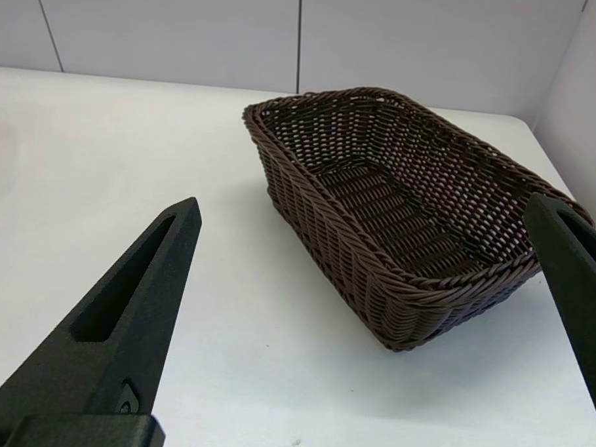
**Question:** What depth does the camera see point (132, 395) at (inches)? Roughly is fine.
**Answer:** 3in

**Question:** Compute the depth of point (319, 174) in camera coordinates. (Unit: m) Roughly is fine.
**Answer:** 0.49m

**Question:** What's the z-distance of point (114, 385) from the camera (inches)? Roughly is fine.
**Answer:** 3in

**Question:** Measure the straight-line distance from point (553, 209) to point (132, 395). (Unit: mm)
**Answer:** 105mm

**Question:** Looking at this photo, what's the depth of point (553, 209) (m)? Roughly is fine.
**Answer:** 0.10m

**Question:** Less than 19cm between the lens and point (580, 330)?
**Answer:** yes

